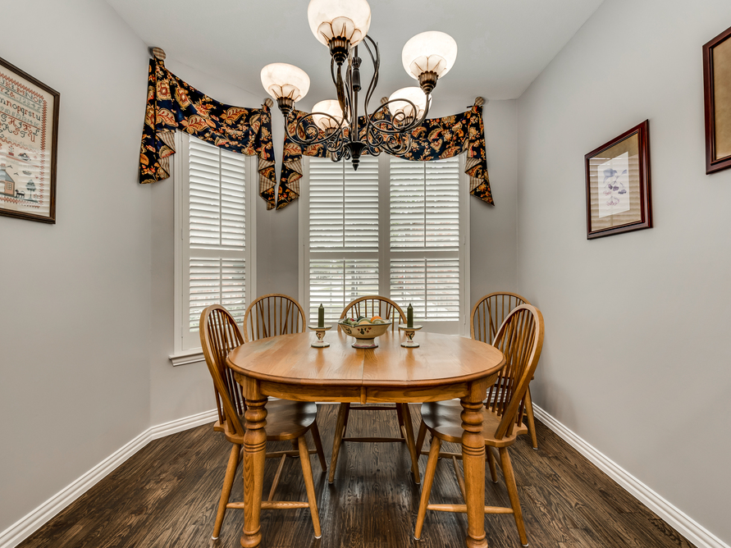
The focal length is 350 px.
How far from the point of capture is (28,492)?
1488mm

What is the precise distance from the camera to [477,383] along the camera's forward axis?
1.31 m

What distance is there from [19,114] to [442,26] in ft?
7.39

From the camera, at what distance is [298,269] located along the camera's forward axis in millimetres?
3070

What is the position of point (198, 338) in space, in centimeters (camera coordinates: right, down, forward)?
(-126, 48, 261)

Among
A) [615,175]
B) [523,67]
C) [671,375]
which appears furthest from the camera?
[523,67]

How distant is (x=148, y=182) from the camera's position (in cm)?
227

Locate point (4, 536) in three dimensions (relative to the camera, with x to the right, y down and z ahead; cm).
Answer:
(-142, 104, 137)

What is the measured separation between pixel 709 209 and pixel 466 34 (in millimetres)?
1694

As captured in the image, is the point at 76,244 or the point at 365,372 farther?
the point at 76,244

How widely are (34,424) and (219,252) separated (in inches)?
57.4

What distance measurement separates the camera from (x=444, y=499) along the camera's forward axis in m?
1.71

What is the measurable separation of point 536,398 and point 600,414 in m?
0.76

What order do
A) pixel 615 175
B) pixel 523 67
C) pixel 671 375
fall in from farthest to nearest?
pixel 523 67
pixel 615 175
pixel 671 375

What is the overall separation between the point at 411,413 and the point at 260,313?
57.5 inches

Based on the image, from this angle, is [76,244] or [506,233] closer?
[76,244]

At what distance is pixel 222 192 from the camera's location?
2718 millimetres

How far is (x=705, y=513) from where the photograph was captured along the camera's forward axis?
4.61ft

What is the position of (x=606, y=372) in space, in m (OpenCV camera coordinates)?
(1.37, 0.56, 2.00)

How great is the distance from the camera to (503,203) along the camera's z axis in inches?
122

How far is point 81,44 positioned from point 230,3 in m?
0.81

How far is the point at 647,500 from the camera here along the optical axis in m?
1.65
